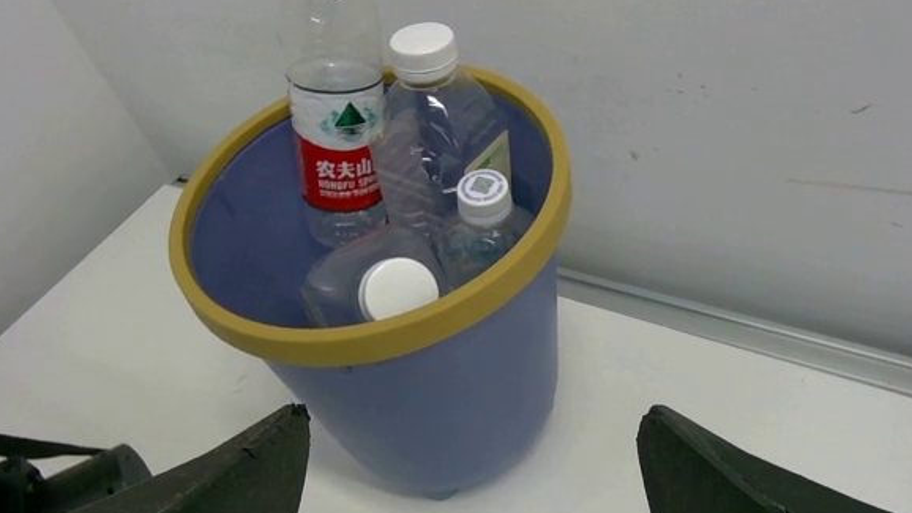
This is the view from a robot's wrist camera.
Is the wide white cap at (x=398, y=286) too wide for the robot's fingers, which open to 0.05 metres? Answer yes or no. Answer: No.
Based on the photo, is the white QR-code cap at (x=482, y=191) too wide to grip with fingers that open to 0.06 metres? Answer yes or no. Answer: No.
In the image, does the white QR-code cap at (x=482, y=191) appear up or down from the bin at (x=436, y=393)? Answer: Up.
